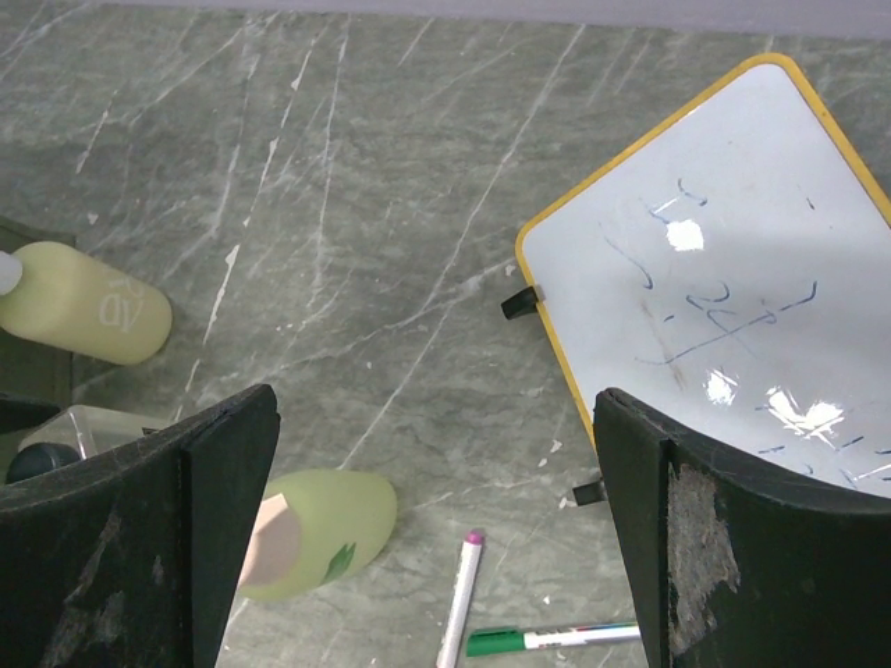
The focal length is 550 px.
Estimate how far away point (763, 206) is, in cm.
31.2
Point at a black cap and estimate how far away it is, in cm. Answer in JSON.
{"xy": [42, 458], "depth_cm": 28.7}
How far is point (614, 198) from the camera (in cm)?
37.4
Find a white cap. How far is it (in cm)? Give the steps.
Location: (10, 265)
Edges: (11, 255), (11, 291)
Apparent size = 291 - 255 = 36 px
Actual size ~ 2.5 cm
Depth = focal length * actual size / apparent size = 550 * 2.5 / 36 = 38.2 cm
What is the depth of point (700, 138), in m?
0.34
